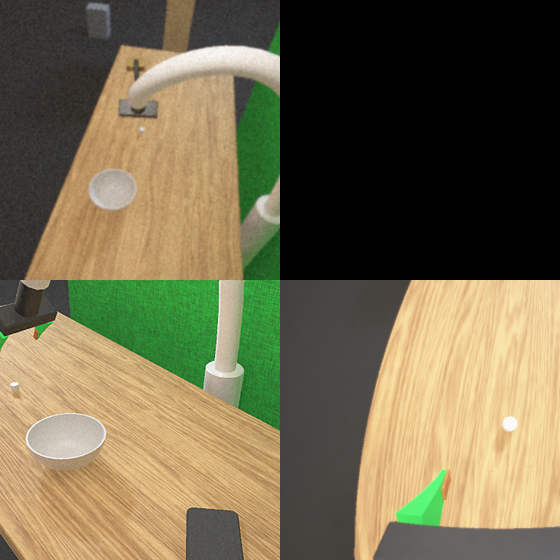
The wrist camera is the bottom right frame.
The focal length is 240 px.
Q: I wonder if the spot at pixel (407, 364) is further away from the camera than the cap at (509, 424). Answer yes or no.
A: yes
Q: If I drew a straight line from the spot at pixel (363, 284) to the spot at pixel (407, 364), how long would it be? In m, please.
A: about 1.449 metres
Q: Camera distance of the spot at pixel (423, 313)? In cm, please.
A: about 34.7 centimetres
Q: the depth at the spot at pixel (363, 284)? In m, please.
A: about 1.453 metres
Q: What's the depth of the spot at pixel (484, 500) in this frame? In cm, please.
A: about 27.5 centimetres
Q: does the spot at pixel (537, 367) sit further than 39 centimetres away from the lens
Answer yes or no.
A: no
